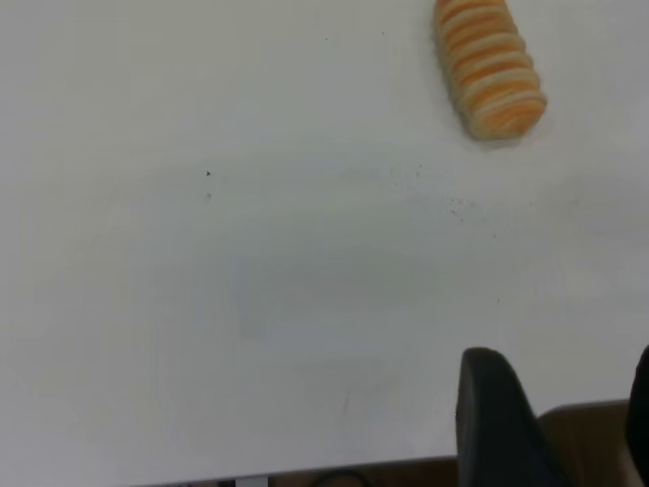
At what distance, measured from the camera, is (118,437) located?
414mm

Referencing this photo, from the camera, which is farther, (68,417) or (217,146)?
(217,146)

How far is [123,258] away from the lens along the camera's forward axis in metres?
0.466

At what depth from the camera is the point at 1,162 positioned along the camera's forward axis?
19.75 inches

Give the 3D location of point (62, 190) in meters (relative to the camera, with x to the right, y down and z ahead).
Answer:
(-0.211, -0.048, 0.491)

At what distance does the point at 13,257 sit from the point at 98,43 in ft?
0.678

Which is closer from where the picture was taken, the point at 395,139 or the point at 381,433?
the point at 381,433

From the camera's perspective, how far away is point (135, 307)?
450 mm

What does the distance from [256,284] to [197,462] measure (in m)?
0.127

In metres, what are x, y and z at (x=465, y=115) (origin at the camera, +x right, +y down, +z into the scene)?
(0.107, -0.108, 0.497)

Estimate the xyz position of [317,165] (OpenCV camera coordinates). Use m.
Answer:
(-0.011, -0.068, 0.495)

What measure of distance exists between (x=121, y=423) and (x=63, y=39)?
0.344 m

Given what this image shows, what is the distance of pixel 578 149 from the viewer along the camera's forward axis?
49.4cm

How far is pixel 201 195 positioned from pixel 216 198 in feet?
0.040

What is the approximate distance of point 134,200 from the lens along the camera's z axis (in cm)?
48.6

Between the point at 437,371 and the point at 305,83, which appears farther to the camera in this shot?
the point at 305,83

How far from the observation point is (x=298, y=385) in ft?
1.393

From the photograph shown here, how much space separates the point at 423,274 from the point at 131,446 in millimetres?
232

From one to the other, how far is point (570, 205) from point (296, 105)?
232 mm

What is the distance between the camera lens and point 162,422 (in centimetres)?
41.7

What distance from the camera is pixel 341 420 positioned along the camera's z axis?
41.4 cm
